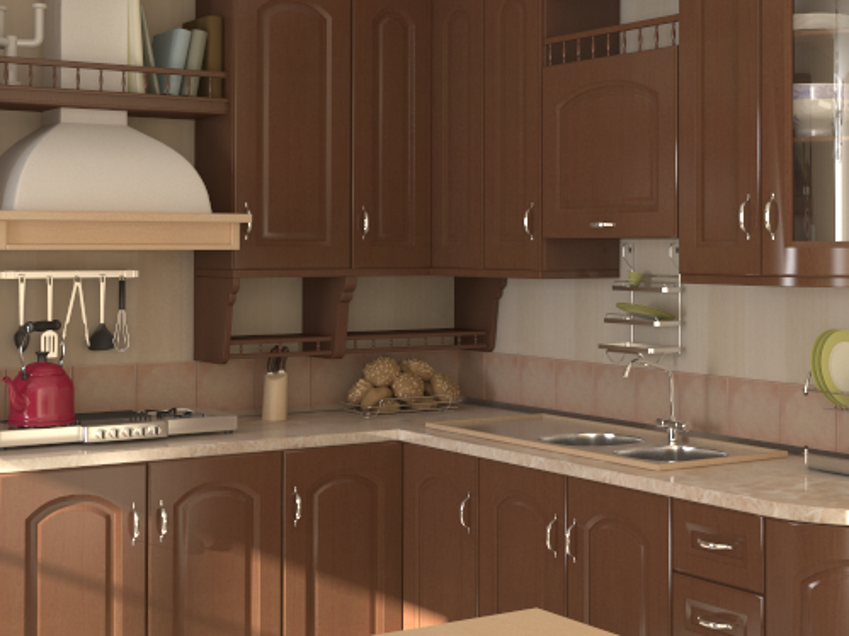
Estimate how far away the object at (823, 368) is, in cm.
374.9
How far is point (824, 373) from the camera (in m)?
3.71
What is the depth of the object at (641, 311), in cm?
441.7
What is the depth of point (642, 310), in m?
4.39
